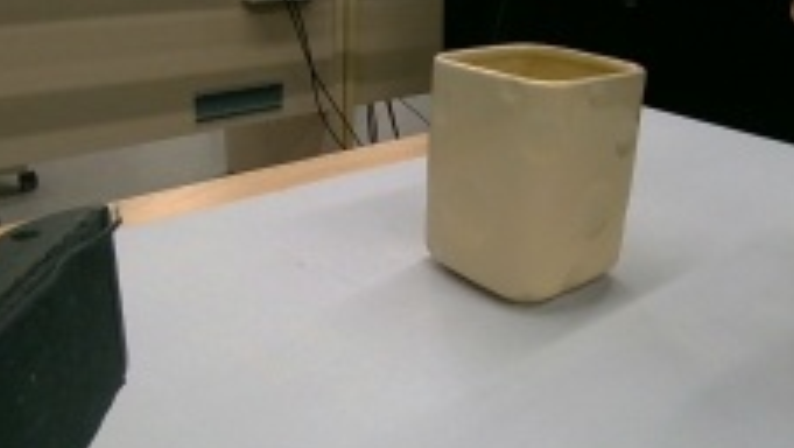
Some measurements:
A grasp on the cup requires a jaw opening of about 98 millimeters.
